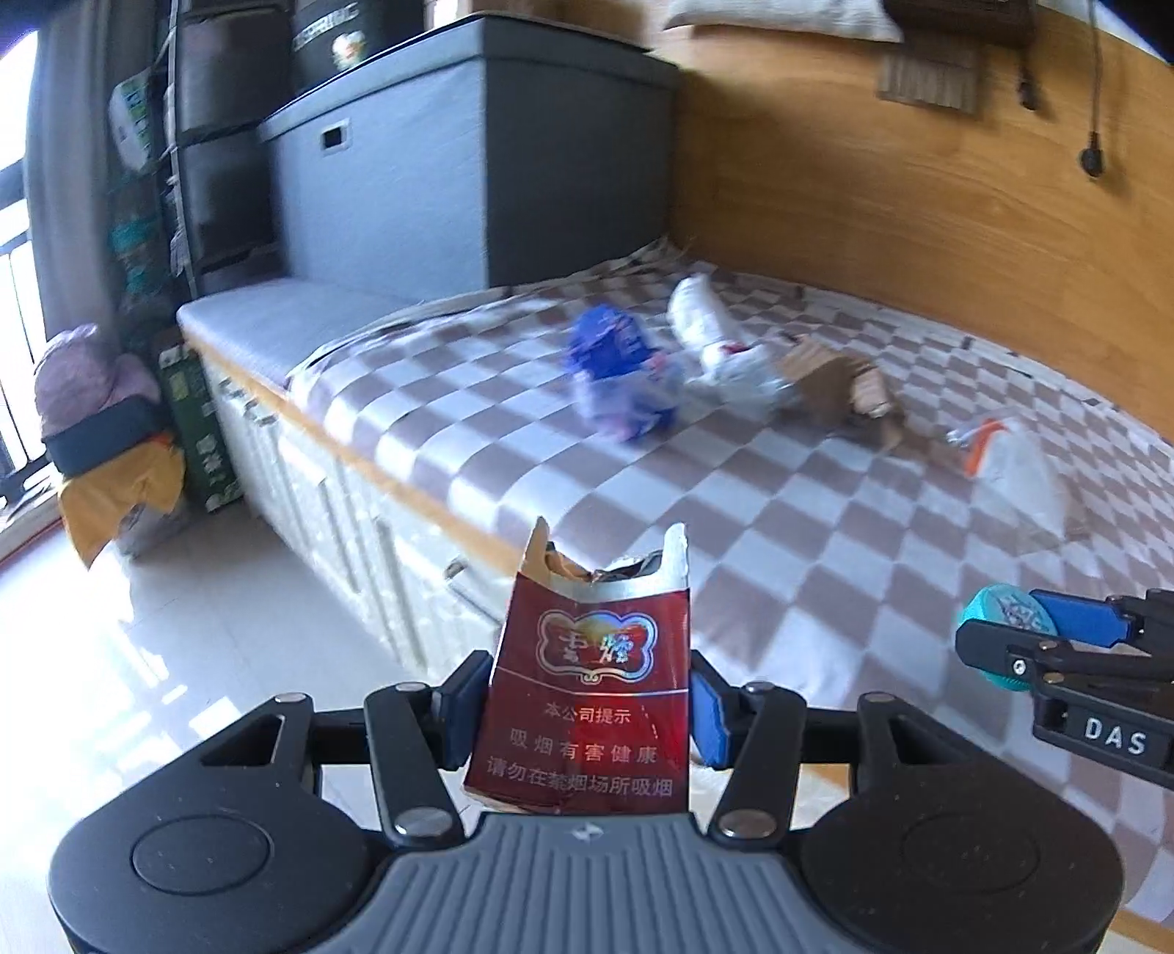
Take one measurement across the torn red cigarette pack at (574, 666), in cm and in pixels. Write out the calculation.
Actual size ≈ 4.6 cm
Edges: (494, 664), (689, 671)
Size in pixels = √((689 - 494)² + (671 - 664)²) = 195 px
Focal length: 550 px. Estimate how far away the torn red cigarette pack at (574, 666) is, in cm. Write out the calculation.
Distance = focal length × actual size / size in pixels = 550 × 4.6 / 195 = 13.0 cm
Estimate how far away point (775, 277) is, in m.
0.691
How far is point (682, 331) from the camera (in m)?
0.432
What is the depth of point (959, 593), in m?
0.242
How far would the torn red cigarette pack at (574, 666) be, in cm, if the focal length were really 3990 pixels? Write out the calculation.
Distance = focal length × actual size / size in pixels = 3990 × 4.6 / 195 = 94.1 cm
